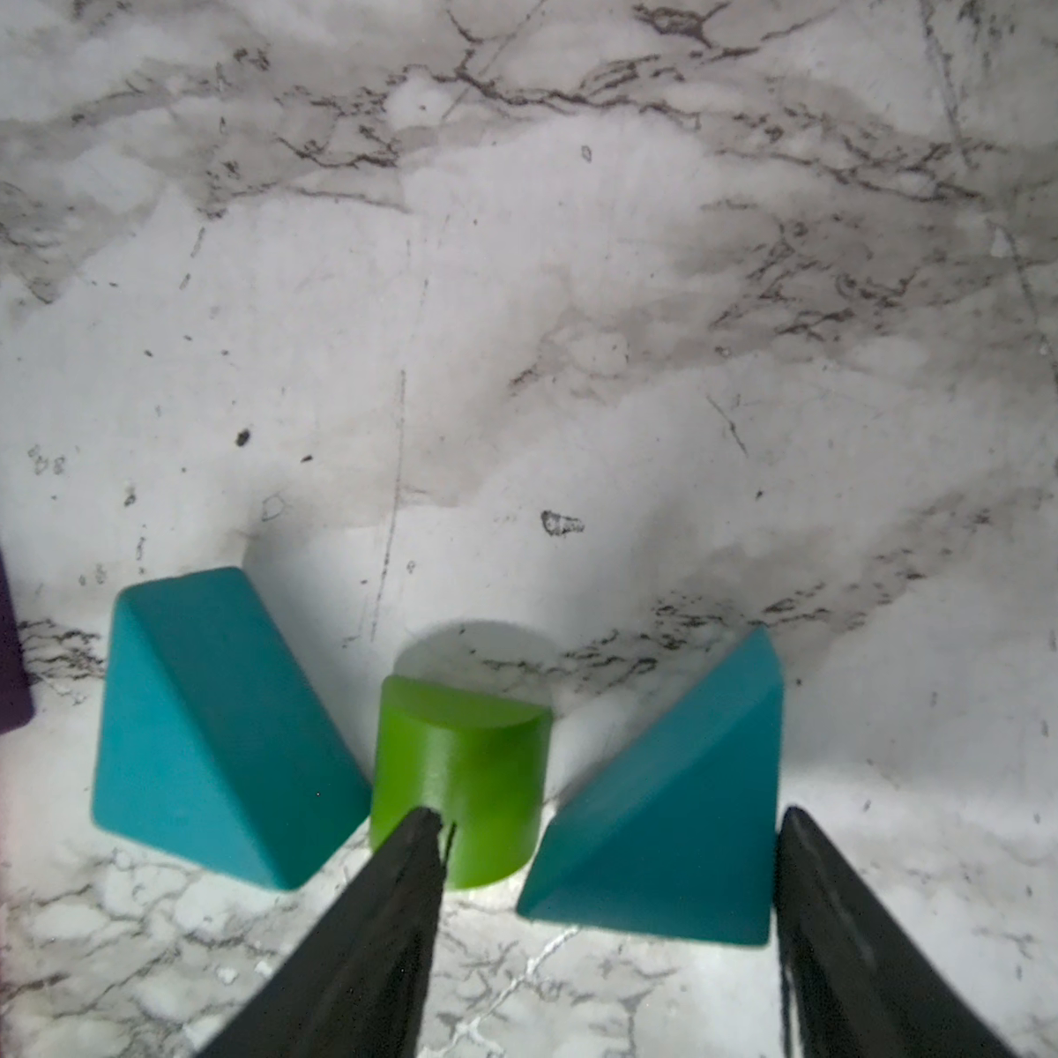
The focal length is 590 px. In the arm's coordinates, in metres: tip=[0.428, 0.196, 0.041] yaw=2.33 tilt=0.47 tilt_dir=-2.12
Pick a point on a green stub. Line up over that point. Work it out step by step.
Green stub: at (463, 747)
Going straight down, the gripper lands at: (617, 856)
Offset right in the image ≈ -0.029 m
Offset up in the image ≈ 0.011 m
Image right, in the arm's axes = (cos(yaw), sin(yaw)) = (cos(2.33), sin(2.33)) = (-0.688, 0.725)
Image up, in the arm's axes = (-sin(yaw), cos(yaw)) = (-0.725, -0.688)
Move = offset right · image right + offset up · image up = -0.029 · (-0.688, 0.725) + 0.011 · (-0.725, -0.688) = (0.012, -0.029) m
Goal = tip + move = (0.428, 0.196) + (0.012, -0.029) = (0.440, 0.167) m
Length of the move = √(0.012² + (-0.029)²) = 0.031 m
Lined up already (within 0.02 m)? 0.031 ≥ 0.02, so no
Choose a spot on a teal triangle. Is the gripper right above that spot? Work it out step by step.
Teal triangle: at (227, 777)
Going straight down, the gripper lands at: (617, 856)
Offset right in the image ≈ -0.068 m
Offset up in the image ≈ 0.008 m
Image right, in the arm's axes = (cos(yaw), sin(yaw)) = (cos(2.33), sin(2.33)) = (-0.688, 0.725)
Image up, in the arm's axes = (-sin(yaw), cos(yaw)) = (-0.725, -0.688)
Move = offset right · image right + offset up · image up = -0.068 · (-0.688, 0.725) + 0.008 · (-0.725, -0.688) = (0.041, -0.055) m
Goal = tip + move = (0.428, 0.196) + (0.041, -0.055) = (0.469, 0.141) m
Length of the move = √(0.041² + (-0.055)²) = 0.069 m
Lined up (within 0.02 m)? 0.069 ≥ 0.02, so no
